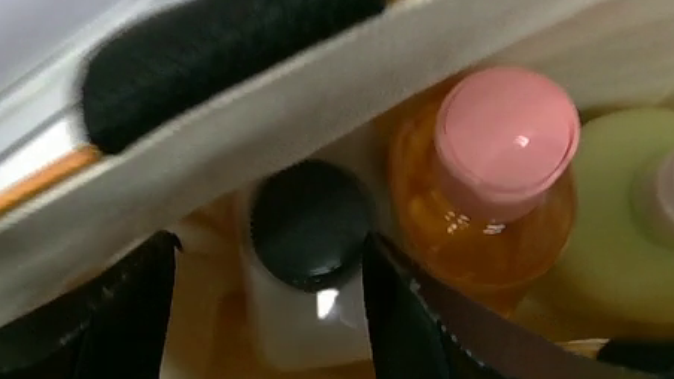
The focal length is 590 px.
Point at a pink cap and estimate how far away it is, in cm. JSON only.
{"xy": [507, 121], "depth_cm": 12.7}
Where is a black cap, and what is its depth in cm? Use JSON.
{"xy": [312, 211], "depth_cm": 16.0}
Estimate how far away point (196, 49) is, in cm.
7.3
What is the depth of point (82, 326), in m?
0.087
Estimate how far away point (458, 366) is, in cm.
7.4
